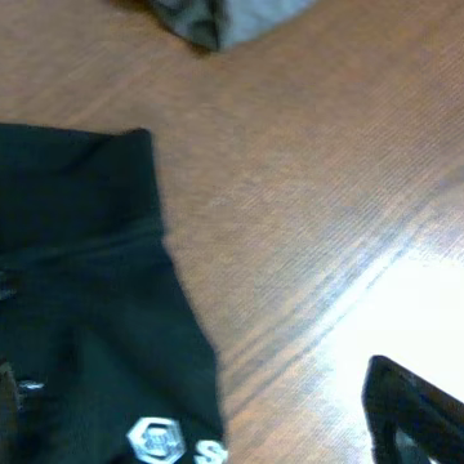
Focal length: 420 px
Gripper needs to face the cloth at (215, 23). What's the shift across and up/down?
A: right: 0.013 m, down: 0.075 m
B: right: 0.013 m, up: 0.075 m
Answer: B: right: 0.013 m, up: 0.075 m
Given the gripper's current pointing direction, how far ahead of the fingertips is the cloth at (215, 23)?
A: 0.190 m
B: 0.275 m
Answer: A: 0.190 m
